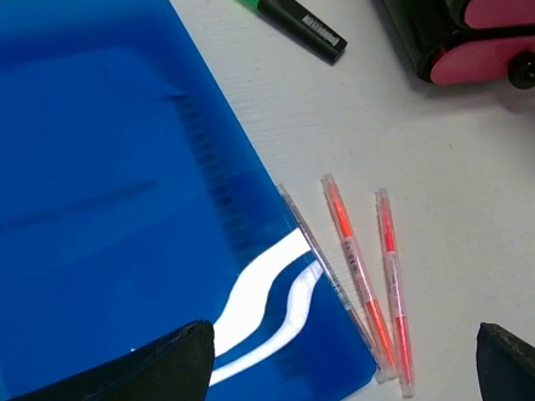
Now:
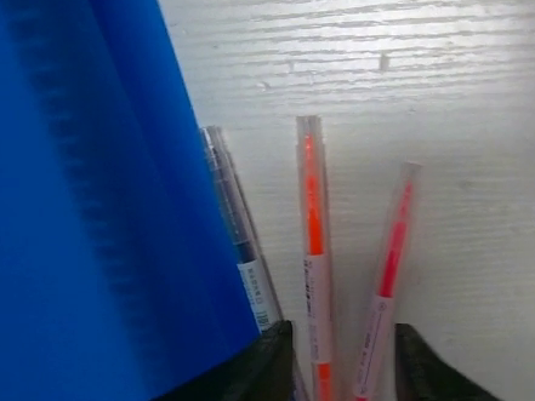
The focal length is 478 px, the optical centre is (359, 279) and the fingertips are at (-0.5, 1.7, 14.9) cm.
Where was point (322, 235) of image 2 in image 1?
[349, 225]
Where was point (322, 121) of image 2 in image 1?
[333, 177]
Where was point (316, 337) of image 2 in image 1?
[364, 284]
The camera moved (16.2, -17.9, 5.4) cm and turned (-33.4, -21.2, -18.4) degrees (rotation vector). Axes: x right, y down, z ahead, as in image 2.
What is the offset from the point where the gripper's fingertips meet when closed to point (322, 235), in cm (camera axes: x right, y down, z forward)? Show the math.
Same point in image 1: (349, 225)
Lens distortion: small
Without the rotation = (349, 225) rotated by (33.4, 21.2, 18.4) degrees = (646, -103)
Parallax in y = -103 - 235 = -338 px
Pixels from centre = -103 - 279 = -382 px
Depth = (focal length * move down - pixels from centre * move ahead) / parallax = (478 * (-17.9) - (-382) * 5.4) / (-338) = (-8556.2 - (-2062.8)) / (-338) = -6493.4 / (-338) = 19.2 cm
Right of the camera = (x - centre x) * depth / focal length = (322 - 359) * 19.2 / 478 = -1.5 cm
Down from the camera = (y - centre y) * depth / focal length = (235 - 279) * 19.2 / 478 = -1.8 cm
From the fingertips = (right, down, depth) - fingertips = (-1.5, -1.8, 19.2) - (-0.5, 1.7, 14.9) = (-1.0, -3.5, 4.3) cm
Is that point where the fingertips would close? no
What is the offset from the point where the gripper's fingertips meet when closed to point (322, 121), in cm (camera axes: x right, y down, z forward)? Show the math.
Same point in image 1: (333, 177)
Lens distortion: small
Without the rotation = (333, 177) rotated by (33.4, 21.2, 18.4) degrees = (660, -199)
Parallax in x = 660 - 322 = 338 px
Pixels from centre = 660 - 359 = 301 px
Depth = (focal length * move right - pixels from centre * move ahead) / parallax = (478 * 16.2 - 301 * 5.4) / 338 = (7743.6 - 1625.4) / 338 = 6118.2 / 338 = 18.1 cm
Right of the camera = (x - centre x) * depth / focal length = (322 - 359) * 18.1 / 478 = -1.4 cm
Down from the camera = (y - centre y) * depth / focal length = (121 - 279) * 18.1 / 478 = -6.0 cm
From the fingertips = (right, down, depth) - fingertips = (-1.4, -6.0, 18.1) - (-0.5, 1.7, 14.9) = (-0.9, -7.7, 3.2) cm
Is that point where the fingertips would close? no
